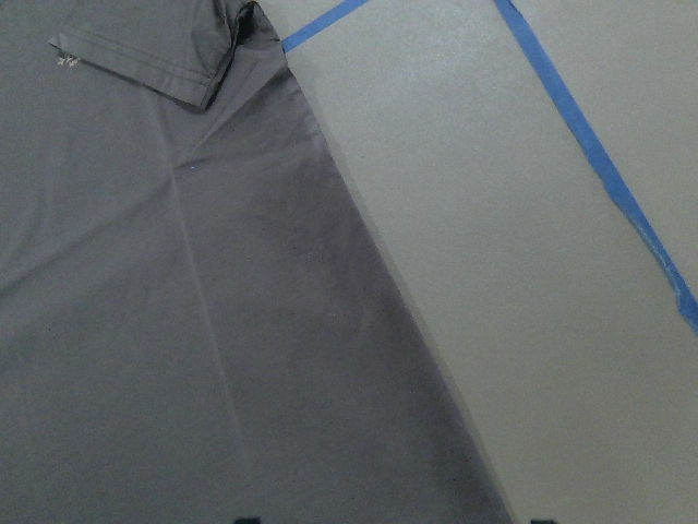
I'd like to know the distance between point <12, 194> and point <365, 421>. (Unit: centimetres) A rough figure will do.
They're about 34 centimetres apart.
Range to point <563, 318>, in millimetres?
Around 260 millimetres.
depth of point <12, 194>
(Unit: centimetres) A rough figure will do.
It's roughly 41 centimetres from the lens.
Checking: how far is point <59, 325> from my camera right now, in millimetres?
Approximately 366 millimetres.
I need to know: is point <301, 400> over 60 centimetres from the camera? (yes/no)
no
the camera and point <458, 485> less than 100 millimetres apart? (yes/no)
no
